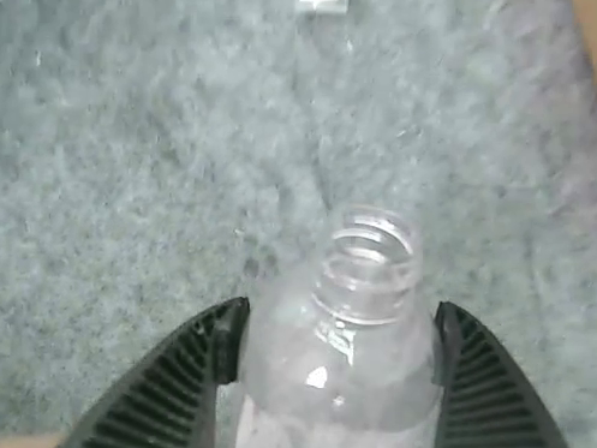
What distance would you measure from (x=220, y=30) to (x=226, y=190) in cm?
5.5

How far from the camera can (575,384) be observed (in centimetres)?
22.9

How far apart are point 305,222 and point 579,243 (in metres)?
0.110

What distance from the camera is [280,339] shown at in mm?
118

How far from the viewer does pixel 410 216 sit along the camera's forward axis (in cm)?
20.6

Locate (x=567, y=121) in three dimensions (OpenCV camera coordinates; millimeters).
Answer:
(102, -39, 206)

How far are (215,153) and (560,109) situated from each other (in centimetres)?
13.0

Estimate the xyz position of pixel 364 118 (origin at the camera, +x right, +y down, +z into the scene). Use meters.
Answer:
(0.024, -0.038, 0.198)

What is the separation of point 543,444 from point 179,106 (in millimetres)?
152

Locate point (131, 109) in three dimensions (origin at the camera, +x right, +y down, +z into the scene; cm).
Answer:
(-5.8, -3.9, 18.9)

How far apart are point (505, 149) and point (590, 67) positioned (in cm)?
4.3

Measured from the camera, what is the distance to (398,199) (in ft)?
0.670

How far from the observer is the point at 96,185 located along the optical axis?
192mm

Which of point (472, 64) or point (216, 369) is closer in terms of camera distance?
point (216, 369)

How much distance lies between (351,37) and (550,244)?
0.368ft

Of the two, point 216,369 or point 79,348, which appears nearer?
point 216,369

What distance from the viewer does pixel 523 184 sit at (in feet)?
0.686

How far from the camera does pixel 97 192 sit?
193 mm

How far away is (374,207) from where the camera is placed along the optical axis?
0.668 feet

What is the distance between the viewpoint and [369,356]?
11.2cm

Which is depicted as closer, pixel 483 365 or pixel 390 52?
pixel 483 365
